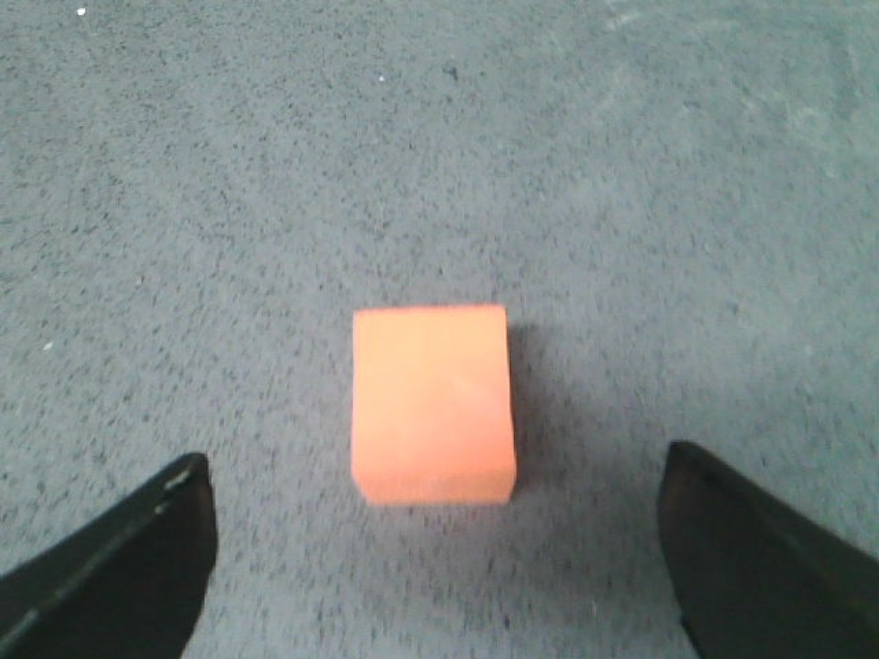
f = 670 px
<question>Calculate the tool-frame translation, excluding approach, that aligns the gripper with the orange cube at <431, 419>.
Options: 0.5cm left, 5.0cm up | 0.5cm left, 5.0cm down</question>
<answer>0.5cm left, 5.0cm down</answer>
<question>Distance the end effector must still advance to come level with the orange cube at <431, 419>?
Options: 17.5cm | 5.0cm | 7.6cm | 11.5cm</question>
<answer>11.5cm</answer>
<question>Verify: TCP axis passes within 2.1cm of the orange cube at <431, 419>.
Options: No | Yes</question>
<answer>No</answer>
